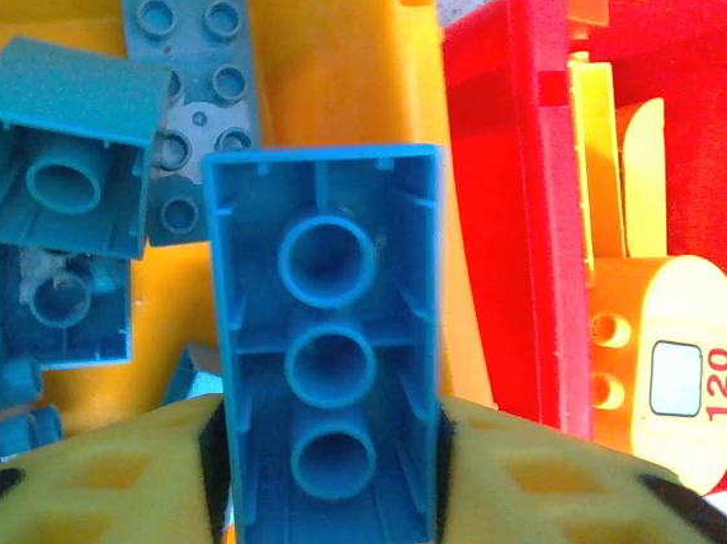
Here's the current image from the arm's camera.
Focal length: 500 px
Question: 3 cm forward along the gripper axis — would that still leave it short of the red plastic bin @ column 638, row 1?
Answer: Yep.

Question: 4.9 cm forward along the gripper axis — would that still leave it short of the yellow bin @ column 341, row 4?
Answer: Nope.

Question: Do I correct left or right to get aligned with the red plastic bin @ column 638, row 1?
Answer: Right.

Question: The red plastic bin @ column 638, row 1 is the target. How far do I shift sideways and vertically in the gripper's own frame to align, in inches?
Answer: Right by 3.1 in and up by 2.8 in.

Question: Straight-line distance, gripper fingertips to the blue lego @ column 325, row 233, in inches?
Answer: 1.5 in.

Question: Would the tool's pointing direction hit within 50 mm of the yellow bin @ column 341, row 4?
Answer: Nope.

